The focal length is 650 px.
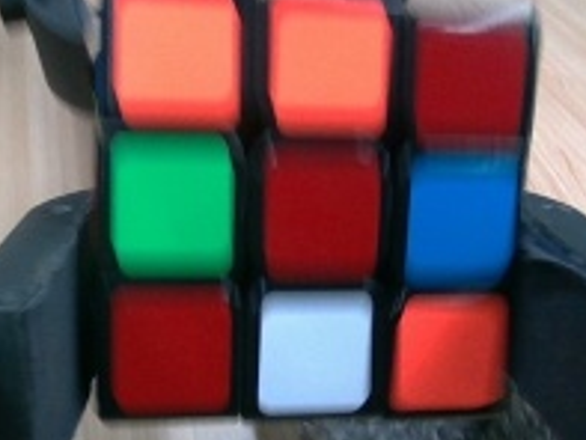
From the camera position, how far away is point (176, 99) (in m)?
0.076

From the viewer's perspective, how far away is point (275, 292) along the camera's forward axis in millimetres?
81

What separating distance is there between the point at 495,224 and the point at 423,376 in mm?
22

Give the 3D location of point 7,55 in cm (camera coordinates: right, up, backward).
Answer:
(-12.2, 7.0, -26.4)

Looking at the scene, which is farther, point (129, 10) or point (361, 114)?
point (361, 114)

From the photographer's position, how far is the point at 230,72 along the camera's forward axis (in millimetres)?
76

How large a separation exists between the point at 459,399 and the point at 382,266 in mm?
21

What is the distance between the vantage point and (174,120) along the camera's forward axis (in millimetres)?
76

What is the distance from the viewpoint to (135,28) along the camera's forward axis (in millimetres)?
73

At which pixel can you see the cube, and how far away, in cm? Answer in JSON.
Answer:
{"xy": [313, 197], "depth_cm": 7.9}

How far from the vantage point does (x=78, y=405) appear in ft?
0.259

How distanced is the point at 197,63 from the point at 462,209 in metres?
0.037

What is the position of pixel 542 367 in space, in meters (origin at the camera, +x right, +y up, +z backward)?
(0.030, -0.018, -0.083)

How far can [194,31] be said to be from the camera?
2.93 inches

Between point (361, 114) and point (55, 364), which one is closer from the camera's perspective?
point (55, 364)

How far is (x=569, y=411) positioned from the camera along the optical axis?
78 millimetres

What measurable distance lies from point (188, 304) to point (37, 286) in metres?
0.019
